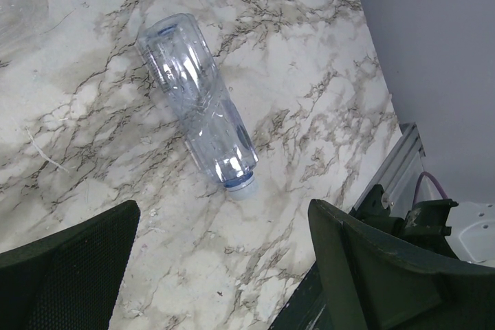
Question: How far does the TCP still need to travel forward to reach the level of the bottle seen at <177, 54>?
Answer: 166 mm

Question: Do I correct left or right to get aligned with the bottle seen at <177, 54>?
Answer: left

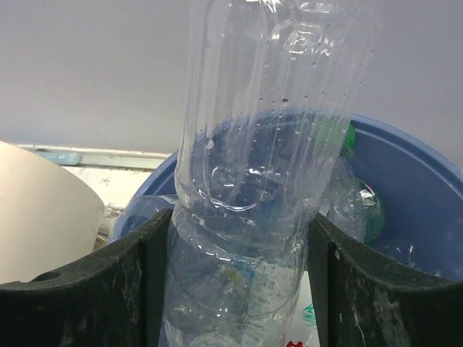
Question: How far does the TCP still need to travel forward to reach the level of the blue bin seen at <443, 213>?
Answer: 28 mm

Question: Do I correct left or right to get aligned with the blue bin?
Answer: right

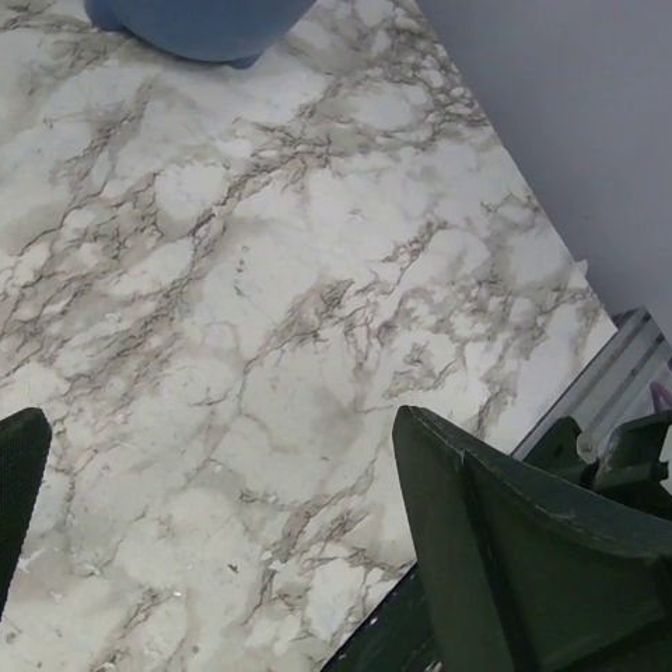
Question: How far does the TCP still need to travel forward to reach the level of the tall round blue plastic bin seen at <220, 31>?
Answer: 374 mm

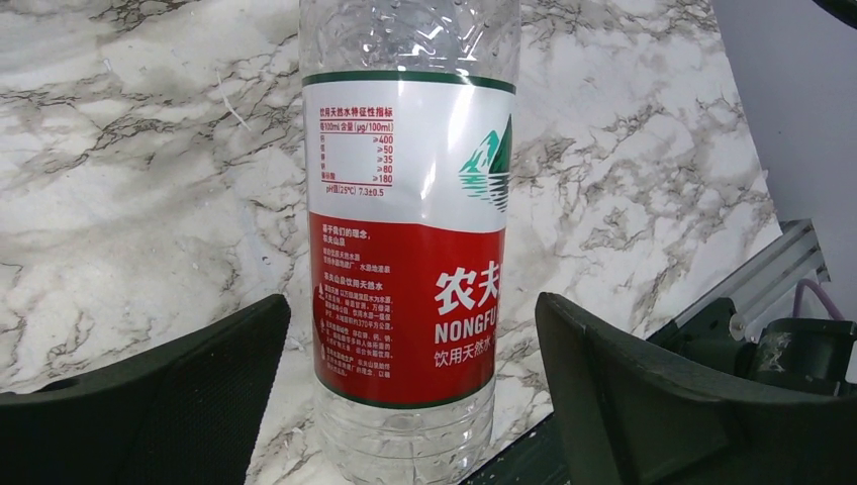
Question: How far does the TCP still need to travel forward to reach the level of the bottle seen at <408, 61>?
Answer: 24 mm

